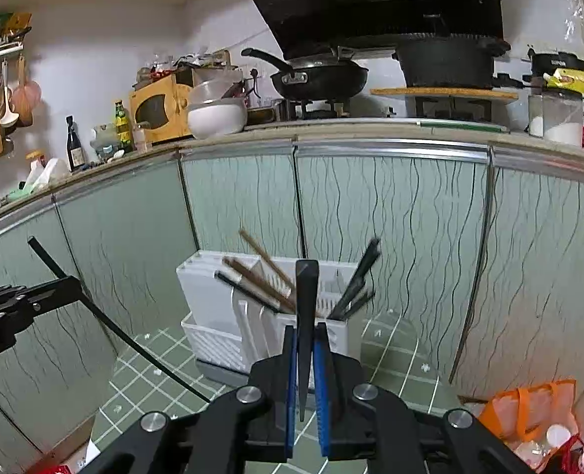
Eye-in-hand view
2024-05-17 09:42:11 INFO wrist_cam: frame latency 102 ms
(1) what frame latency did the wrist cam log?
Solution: The wrist cam logged a frame latency of 102 ms.
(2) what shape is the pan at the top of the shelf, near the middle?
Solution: Round and bowl-like
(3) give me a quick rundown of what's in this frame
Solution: A robot gripper's view of a kitchen-like scene with a white block holding dark-handled utensils, pans and bottles on a shelf behind it, and the image edges wobbling with small spike-like marks.
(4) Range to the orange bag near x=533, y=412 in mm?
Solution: ~433 mm
